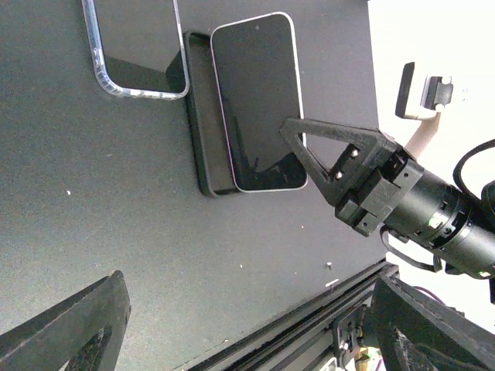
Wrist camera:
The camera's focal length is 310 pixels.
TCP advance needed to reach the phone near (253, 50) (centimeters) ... 20.0
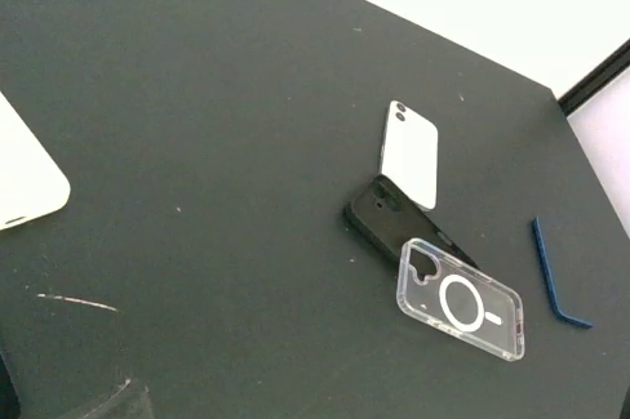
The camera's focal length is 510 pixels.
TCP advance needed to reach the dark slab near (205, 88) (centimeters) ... 38.3
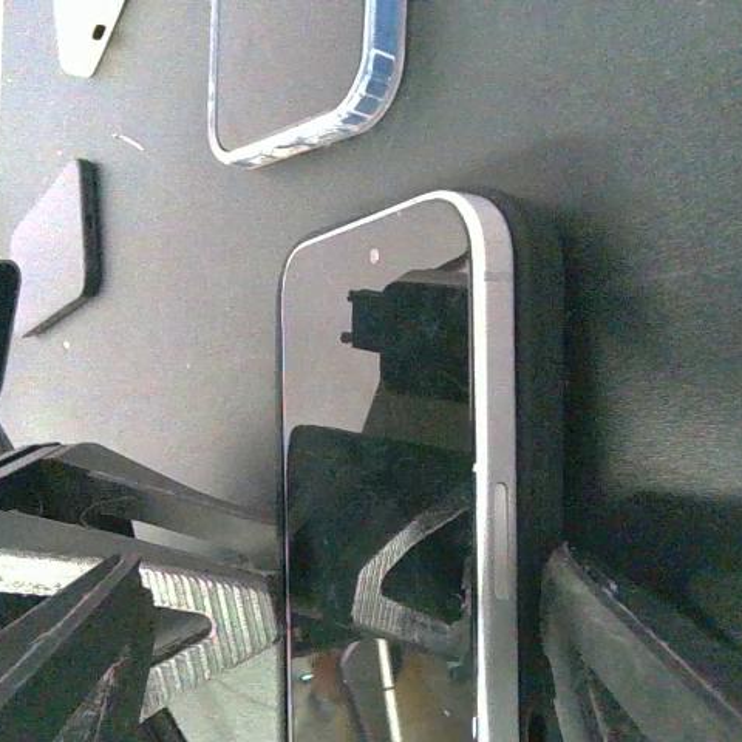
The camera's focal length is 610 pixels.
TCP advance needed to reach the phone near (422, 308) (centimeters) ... 2.5
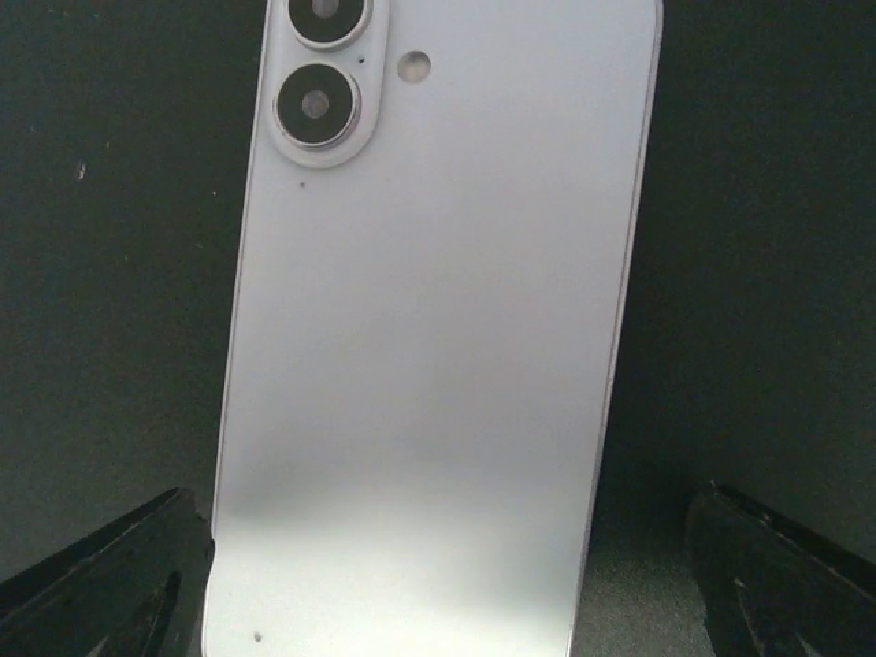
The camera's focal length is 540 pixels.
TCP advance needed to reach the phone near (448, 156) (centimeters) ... 2.8
